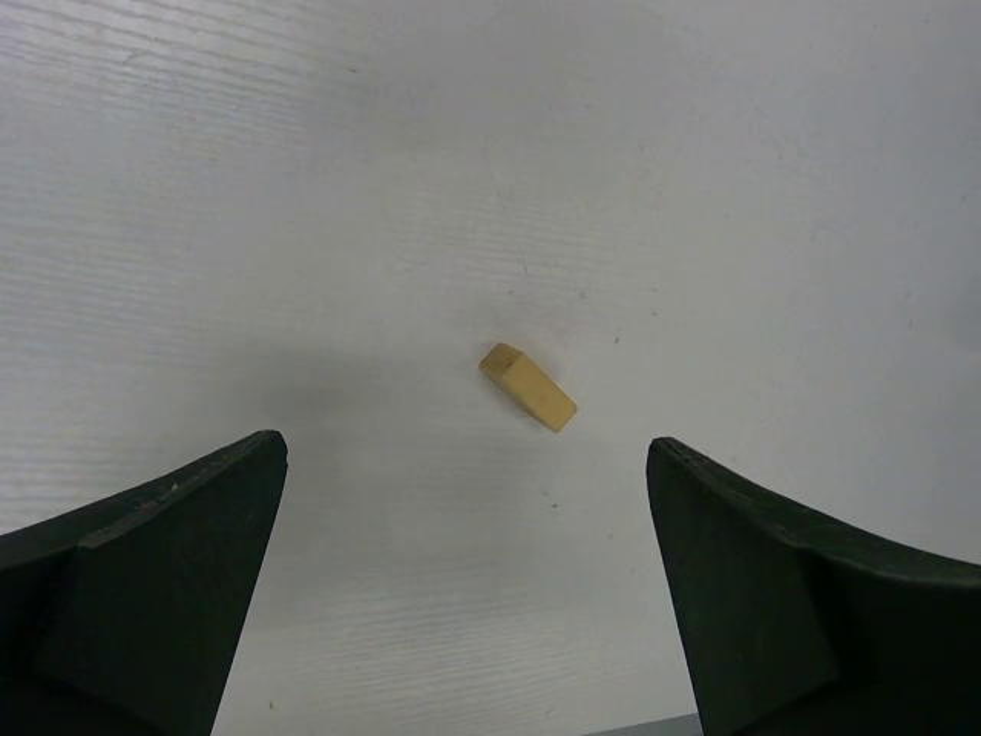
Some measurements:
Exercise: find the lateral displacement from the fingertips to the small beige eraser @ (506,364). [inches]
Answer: Should be 0.5 in to the right.
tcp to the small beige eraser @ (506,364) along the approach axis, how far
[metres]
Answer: The small beige eraser @ (506,364): 0.053 m.
